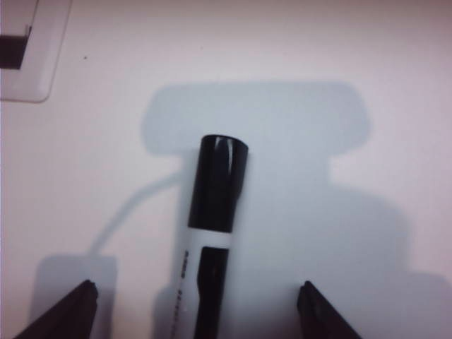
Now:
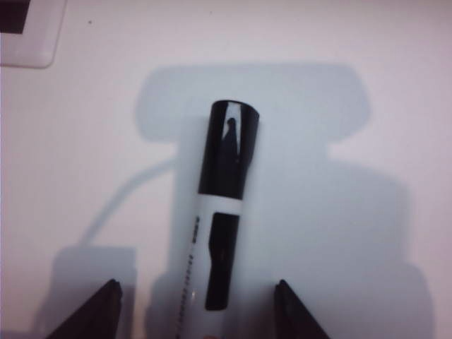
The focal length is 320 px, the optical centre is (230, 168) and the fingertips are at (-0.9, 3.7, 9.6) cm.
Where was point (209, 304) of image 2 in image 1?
[198, 337]
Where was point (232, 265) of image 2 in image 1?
[221, 298]
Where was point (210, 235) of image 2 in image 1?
[198, 270]
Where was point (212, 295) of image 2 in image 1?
[200, 329]
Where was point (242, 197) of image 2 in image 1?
[232, 230]
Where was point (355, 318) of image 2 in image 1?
out of view
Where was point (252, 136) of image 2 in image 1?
[241, 171]
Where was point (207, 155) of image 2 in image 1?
[196, 189]
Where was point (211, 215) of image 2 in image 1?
[200, 249]
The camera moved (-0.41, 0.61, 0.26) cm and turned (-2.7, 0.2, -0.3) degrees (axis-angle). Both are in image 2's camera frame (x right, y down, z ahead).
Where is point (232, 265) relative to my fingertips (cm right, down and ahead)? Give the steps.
Same point in image 1: (221, 298)
Lens distortion: small
Corrected for the turn = (221, 298) rotated by (2.7, -0.2, 0.3) degrees = (219, 281)
Parallax in y = 281 - 265 = 16 px
Pixels from centre = 281 - 168 = 113 px
Depth = (focal length * move down - pixels from centre * move ahead) / parallax = (320 * 0.61 - 113 * 0.26) / 16 = (195.2 - 29.38) / 16 = 165.82 / 16 = 10.4 cm
Right of the camera = (x - centre x) * depth / focal length = (232 - 230) * 10.4 / 320 = 0.1 cm
Down from the camera = (y - centre y) * depth / focal length = (265 - 168) * 10.4 / 320 = 3.2 cm
From the fingertips = (right, down, depth) - fingertips = (0.1, 3.2, 10.4) - (-0.9, 3.7, 9.6) = (1.0, -0.5, 0.8) cm
Between the fingers? maybe
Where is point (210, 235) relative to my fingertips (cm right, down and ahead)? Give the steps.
Same point in image 1: (198, 270)
Lens distortion: small
Corrected for the turn = (198, 270) rotated by (2.7, -0.2, 0.3) degrees = (197, 253)
Parallax in y = 253 - 235 = 18 px
Pixels from centre = 253 - 168 = 85 px
Depth = (focal length * move down - pixels from centre * move ahead) / parallax = (320 * 0.61 - 85 * 0.26) / 18 = (195.2 - 22.1) / 18 = 173.1 / 18 = 9.6 cm
Right of the camera = (x - centre x) * depth / focal length = (210 - 230) * 9.6 / 320 = -0.6 cm
Down from the camera = (y - centre y) * depth / focal length = (235 - 168) * 9.6 / 320 = 2.0 cm
From the fingertips = (right, down, depth) - fingertips = (-0.6, 2.0, 9.6) - (-0.9, 3.7, 9.6) = (0.3, -1.7, 0.0) cm
Between the fingers? maybe
